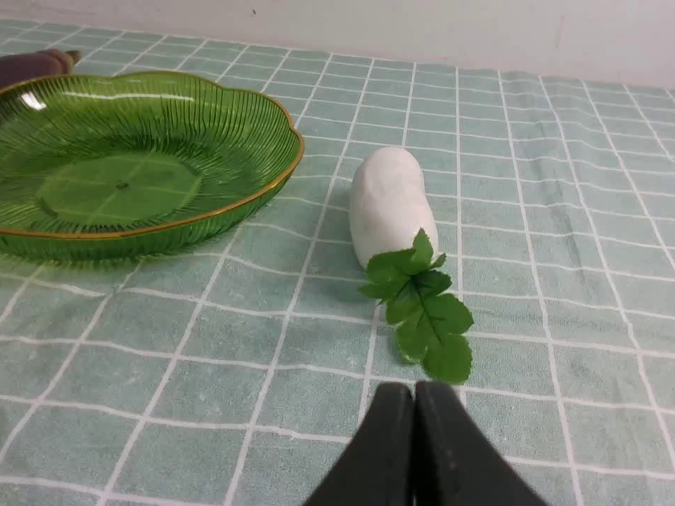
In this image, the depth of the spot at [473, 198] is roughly 46.9 centimetres.
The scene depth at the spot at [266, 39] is 75.3 centimetres.
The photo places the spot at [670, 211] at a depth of 46.3 centimetres.
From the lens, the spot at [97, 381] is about 30.7 centimetres away.
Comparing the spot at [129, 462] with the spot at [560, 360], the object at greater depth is the spot at [560, 360].
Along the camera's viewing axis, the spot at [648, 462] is 27.4 centimetres out.
